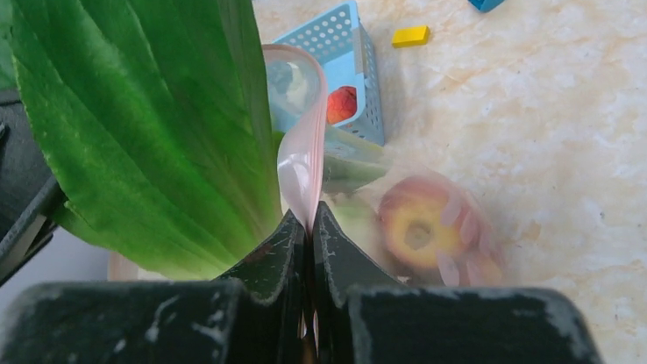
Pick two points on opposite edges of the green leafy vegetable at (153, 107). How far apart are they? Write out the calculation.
True span ≈ 7.0 cm
Edge pixels: (28, 115), (266, 101)
Apparent span = √((266 - 28)² + (115 - 101)²) = 238 px
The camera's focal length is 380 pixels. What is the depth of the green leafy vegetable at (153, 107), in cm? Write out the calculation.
Depth = focal length × true span / apparent span = 380 × 7.0 / 238 = 11.2 cm
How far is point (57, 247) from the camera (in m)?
0.71
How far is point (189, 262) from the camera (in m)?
0.14
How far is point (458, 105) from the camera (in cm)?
45.7
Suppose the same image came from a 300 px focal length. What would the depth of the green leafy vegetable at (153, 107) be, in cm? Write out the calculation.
Depth = focal length × true span / apparent span = 300 × 7.0 / 238 = 8.8 cm
